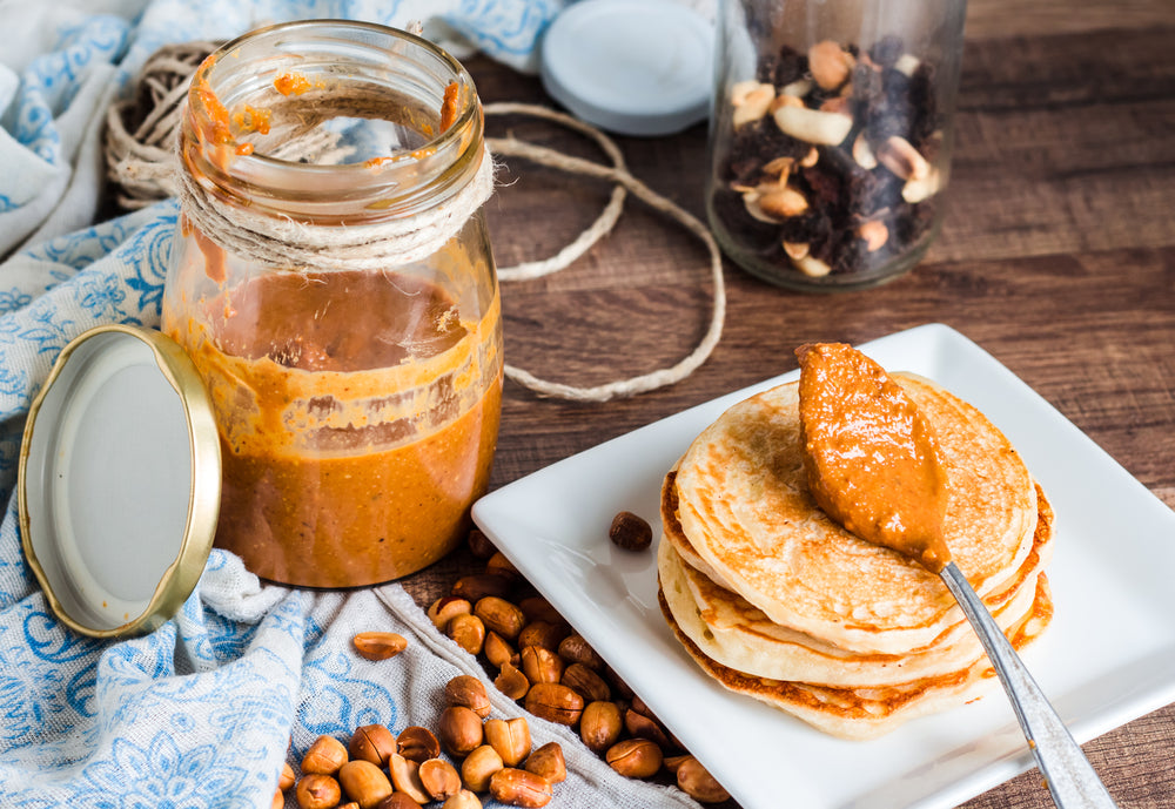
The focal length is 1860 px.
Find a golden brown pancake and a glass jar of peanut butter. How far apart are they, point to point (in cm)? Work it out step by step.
Golden brown pancake: pixel (870, 701), depth ≈ 43.9 cm
Glass jar of peanut butter: pixel (341, 298), depth ≈ 46.2 cm
Gap in the image plane ≈ 16.0 cm
Depth gap = 46.2 - 43.9 = 2.3 cm
Straight-line distance = √(gap in the image plane² + depth gap²) = √(16.0² + 2.3²) = 16.2 cm
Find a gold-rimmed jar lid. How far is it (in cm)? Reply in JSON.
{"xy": [119, 480], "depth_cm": 47.6}
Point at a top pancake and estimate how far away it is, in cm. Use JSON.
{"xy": [831, 560], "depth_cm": 44.3}
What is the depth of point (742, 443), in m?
0.474
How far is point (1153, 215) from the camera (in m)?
0.645
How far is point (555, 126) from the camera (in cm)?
67.9
